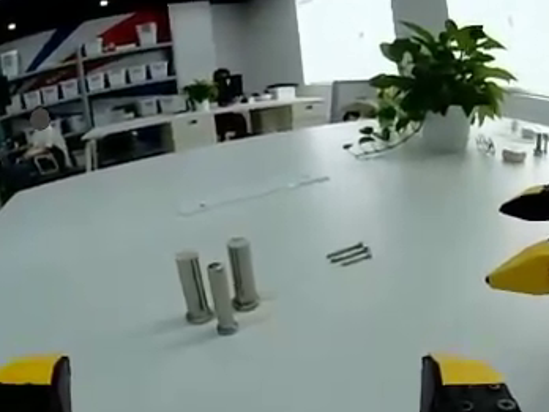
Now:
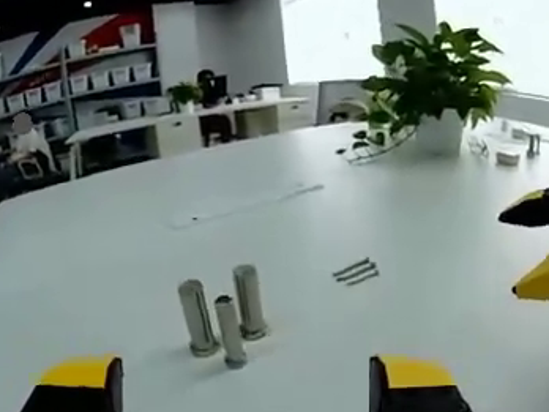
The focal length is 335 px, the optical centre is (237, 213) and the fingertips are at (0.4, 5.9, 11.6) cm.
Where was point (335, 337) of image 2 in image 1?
[325, 311]
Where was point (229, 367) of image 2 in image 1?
[220, 334]
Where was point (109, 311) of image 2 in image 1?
[113, 288]
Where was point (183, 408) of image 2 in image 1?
[174, 371]
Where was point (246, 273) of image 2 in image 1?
[240, 248]
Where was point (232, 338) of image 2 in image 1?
[223, 308]
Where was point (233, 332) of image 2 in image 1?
[224, 302]
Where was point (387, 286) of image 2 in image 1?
[381, 269]
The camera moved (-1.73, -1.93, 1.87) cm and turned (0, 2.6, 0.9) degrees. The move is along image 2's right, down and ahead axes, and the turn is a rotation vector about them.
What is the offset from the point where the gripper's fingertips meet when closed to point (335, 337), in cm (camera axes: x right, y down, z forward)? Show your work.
In image 1: (325, 311)
Lens distortion: too large to triangulate
Depth by eye ≈ 26.4 cm
Right of the camera ≈ 8.4 cm
Down from the camera ≈ 10.5 cm
Offset = (right, down, depth) - fingertips = (8.4, 10.5, 26.4) - (0.4, 5.9, 11.6) = (8.0, 4.6, 14.8) cm
Is that point where the fingertips would close? no
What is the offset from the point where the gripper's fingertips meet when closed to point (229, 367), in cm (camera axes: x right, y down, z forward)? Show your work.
In image 1: (220, 334)
Lens distortion: too large to triangulate
Depth by eye ≈ 24.8 cm
Right of the camera ≈ -0.6 cm
Down from the camera ≈ 12.3 cm
Offset = (right, down, depth) - fingertips = (-0.6, 12.3, 24.8) - (0.4, 5.9, 11.6) = (-1.0, 6.4, 13.2) cm
Is that point where the fingertips would close? no
